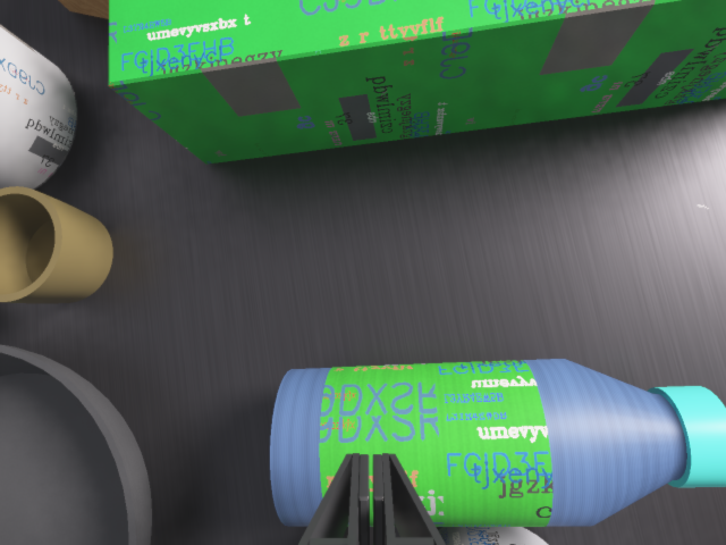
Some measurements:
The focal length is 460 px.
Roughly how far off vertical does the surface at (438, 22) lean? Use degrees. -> about 90°
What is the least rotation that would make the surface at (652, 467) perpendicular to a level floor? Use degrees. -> about 60°
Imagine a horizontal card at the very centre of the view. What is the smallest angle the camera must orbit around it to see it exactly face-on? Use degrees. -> about 10°
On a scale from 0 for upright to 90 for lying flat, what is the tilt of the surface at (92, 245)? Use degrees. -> about 4°
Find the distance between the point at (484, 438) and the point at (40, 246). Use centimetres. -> about 20 cm
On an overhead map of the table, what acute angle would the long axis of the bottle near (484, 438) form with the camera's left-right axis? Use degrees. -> about 3°
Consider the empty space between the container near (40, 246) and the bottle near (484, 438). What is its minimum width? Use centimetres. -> about 10 cm
